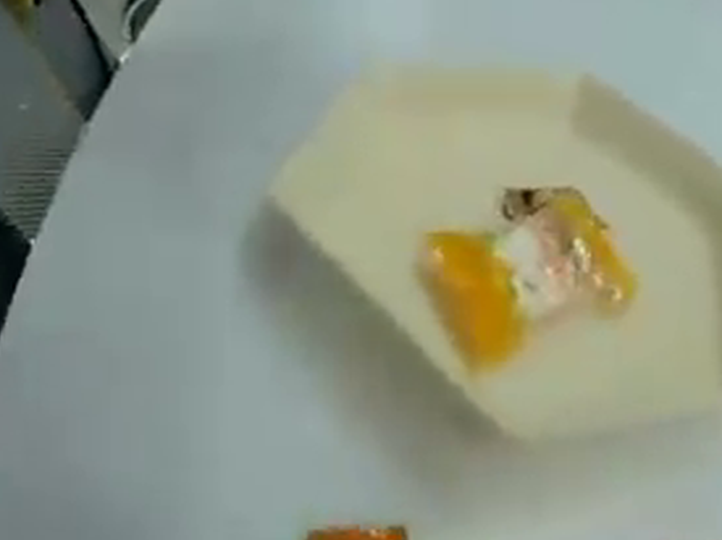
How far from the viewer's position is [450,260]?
0.194m

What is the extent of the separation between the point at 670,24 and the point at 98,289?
59.6 centimetres

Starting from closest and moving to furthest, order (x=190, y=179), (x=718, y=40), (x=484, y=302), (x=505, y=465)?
(x=505, y=465) → (x=484, y=302) → (x=190, y=179) → (x=718, y=40)

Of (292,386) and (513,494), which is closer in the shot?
(513,494)

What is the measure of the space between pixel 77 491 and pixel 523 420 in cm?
14.2

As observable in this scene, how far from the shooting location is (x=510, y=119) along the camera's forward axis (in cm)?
27.8

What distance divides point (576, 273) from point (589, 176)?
8.7 cm

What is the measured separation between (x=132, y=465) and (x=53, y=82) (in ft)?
0.877

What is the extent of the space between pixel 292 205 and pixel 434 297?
6.0 cm

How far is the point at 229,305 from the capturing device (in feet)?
0.644

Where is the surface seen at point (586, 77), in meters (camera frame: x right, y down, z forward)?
(0.122, -0.109, 0.273)

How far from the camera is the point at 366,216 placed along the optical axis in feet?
0.728

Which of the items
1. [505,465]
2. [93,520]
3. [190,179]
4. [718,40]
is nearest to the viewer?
[93,520]

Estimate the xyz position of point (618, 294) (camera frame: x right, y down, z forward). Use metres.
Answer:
(0.098, 0.008, 0.195)

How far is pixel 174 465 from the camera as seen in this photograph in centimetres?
15.4

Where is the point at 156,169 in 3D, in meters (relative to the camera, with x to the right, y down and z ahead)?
(-0.097, -0.050, 0.248)

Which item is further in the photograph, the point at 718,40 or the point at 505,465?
the point at 718,40

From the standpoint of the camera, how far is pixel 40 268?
204 mm

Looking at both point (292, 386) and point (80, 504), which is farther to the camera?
point (292, 386)

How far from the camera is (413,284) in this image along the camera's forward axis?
0.660 ft

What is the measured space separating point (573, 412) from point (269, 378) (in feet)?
0.330

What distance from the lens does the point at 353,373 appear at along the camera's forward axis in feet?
0.591

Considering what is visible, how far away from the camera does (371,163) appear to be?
0.782 feet
